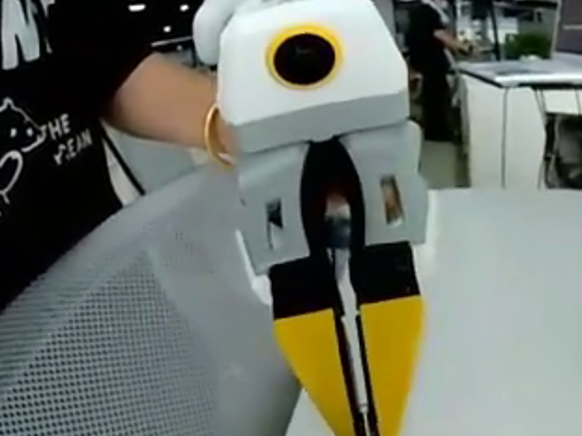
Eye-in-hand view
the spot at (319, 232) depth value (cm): 15
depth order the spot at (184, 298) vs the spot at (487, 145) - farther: spot at (487, 145)
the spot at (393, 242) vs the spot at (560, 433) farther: spot at (560, 433)
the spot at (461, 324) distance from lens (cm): 29
